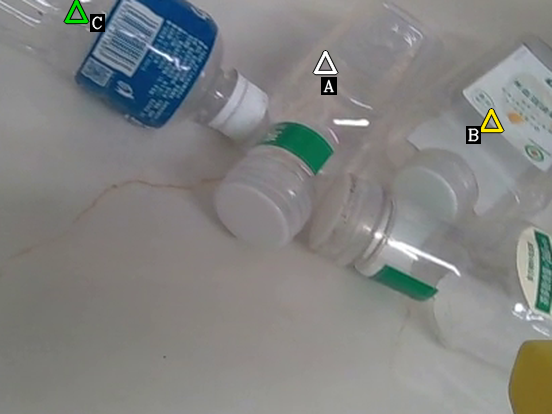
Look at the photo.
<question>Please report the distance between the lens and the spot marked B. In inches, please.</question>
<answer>11.4 inches.</answer>
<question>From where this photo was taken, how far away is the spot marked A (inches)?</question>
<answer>10.1 inches.</answer>
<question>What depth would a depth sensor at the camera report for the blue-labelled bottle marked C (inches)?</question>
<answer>8.1 inches.</answer>
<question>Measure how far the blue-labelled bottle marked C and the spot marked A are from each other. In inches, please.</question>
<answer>4.6 inches.</answer>
